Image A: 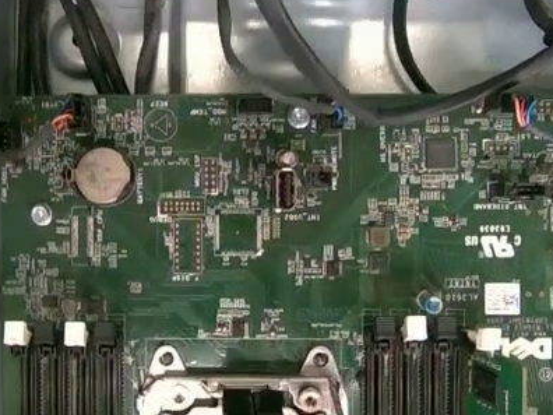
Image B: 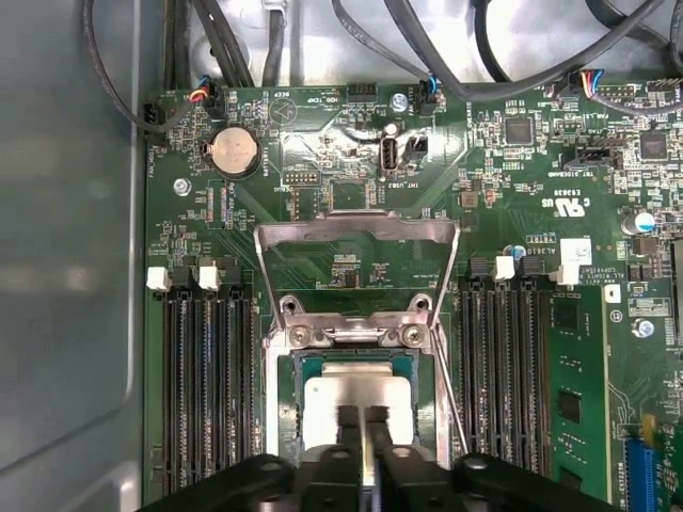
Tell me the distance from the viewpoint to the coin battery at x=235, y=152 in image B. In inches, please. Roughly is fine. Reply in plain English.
That's 7 inches.
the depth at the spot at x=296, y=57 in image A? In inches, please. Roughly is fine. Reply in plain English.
About 6 inches.
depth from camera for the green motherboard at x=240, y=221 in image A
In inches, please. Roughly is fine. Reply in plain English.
That's 8 inches.
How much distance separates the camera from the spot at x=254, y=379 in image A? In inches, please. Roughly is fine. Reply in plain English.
Roughly 8 inches from the viewpoint.
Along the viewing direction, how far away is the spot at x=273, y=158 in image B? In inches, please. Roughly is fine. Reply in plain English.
The depth is 7 inches.
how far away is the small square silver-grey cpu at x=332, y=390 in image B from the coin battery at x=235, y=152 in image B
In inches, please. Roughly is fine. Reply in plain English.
Straight line: 4 inches.
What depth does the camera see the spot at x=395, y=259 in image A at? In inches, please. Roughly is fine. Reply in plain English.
Maybe 8 inches.
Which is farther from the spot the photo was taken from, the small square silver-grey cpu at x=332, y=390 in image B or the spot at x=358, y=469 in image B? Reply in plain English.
the small square silver-grey cpu at x=332, y=390 in image B
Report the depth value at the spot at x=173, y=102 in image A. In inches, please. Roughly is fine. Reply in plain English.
Somewhere near 8 inches.
